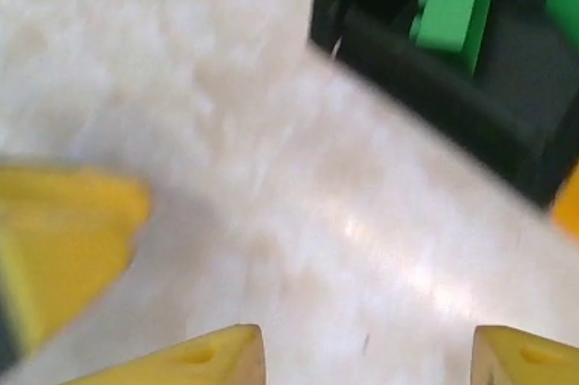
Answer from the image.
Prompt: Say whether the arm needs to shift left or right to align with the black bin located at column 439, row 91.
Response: right

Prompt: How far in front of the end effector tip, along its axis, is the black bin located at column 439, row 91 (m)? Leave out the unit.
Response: 0.13

